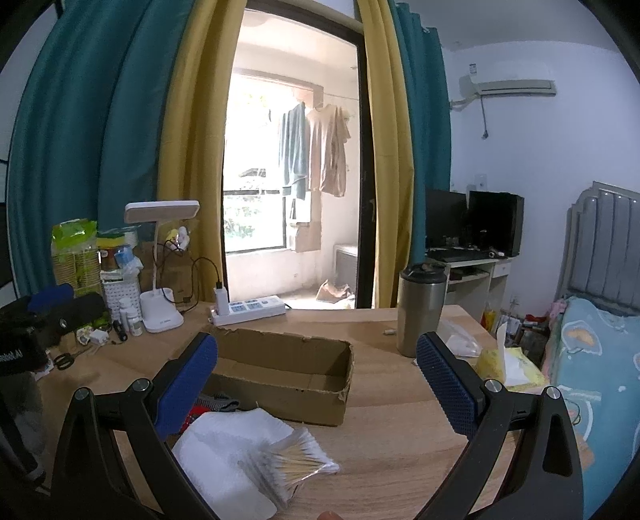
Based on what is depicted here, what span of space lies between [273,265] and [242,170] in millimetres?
1031

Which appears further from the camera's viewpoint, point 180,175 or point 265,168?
point 265,168

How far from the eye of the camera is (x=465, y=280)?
1.259 m

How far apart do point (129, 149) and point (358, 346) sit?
881 mm

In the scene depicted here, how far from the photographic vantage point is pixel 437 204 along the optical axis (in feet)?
4.762

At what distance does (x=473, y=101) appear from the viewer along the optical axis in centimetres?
153.5

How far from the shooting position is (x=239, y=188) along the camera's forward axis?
216.9 cm

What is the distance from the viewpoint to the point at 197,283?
638 mm

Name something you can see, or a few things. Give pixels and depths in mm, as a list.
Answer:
- white desk lamp (161,316): 512 mm
- white power strip (248,310): 577 mm
- white folded cloth (224,452): 198 mm
- yellow tissue pack (506,367): 245 mm
- steel tumbler (420,308): 384 mm
- wooden table (392,416): 280 mm

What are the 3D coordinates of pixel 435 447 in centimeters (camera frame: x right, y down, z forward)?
(14.6, 22.8, 21.1)

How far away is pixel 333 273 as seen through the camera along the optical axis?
9.412 ft

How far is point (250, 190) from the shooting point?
227.5 cm

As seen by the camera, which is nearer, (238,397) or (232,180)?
(238,397)

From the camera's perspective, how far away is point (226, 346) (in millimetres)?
405

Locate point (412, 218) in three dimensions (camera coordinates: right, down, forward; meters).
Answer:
(0.460, -0.205, 1.099)

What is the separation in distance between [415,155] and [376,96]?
1.116ft

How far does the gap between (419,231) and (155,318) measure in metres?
1.122
